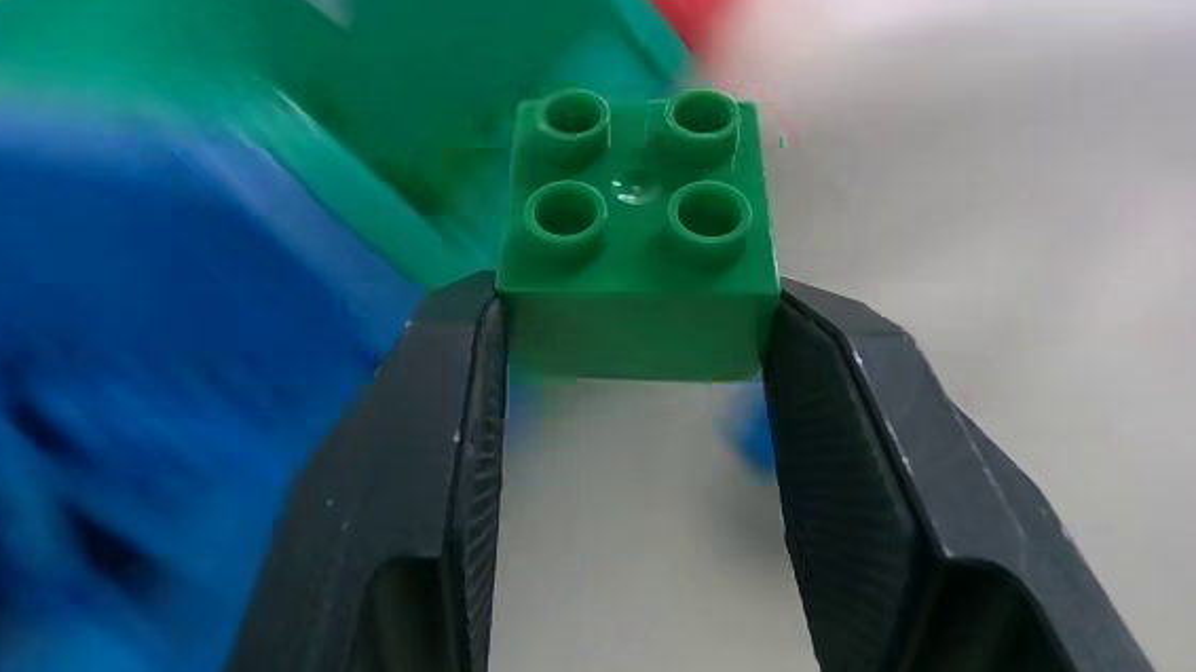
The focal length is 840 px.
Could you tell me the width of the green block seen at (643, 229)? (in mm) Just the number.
32
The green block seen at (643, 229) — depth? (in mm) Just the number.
101
